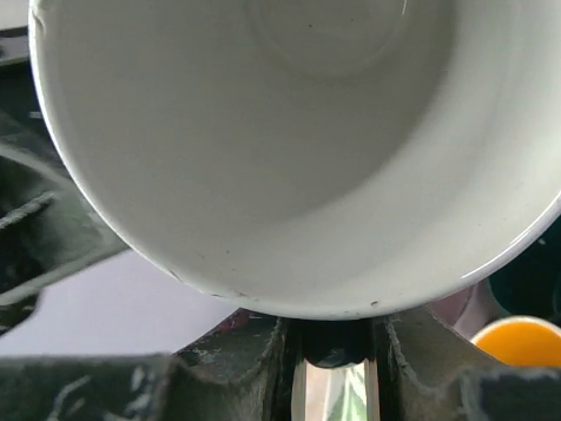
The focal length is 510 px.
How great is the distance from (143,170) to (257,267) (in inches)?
1.07

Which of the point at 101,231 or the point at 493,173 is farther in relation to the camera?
the point at 101,231

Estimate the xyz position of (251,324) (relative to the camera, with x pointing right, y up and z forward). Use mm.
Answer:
(-5, -20, 91)

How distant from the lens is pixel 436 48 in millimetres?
116

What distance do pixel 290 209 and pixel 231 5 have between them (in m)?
0.053

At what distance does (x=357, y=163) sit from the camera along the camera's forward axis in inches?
4.68

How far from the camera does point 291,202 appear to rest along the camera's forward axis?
0.365ft

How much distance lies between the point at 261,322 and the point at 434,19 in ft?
0.262

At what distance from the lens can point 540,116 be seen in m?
0.082

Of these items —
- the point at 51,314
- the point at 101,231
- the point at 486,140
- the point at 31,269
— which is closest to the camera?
the point at 486,140

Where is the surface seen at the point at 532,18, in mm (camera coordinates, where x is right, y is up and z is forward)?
(44, 34, 82)

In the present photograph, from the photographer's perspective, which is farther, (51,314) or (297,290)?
(51,314)

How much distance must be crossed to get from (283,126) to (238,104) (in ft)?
0.039

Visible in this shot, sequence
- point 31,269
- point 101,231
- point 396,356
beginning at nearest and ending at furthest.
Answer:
point 396,356 < point 101,231 < point 31,269

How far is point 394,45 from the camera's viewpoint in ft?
0.423

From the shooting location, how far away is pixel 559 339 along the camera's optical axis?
0.793 feet

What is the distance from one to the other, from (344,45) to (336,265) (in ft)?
0.219

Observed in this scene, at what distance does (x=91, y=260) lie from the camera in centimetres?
15.6

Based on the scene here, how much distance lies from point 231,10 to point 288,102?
0.085 ft

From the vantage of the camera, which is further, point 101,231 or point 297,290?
point 101,231

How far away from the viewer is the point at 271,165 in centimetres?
11.8

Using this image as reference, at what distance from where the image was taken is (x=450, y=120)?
106 mm

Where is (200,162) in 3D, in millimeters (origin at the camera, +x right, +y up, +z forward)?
(-16, 10, 108)
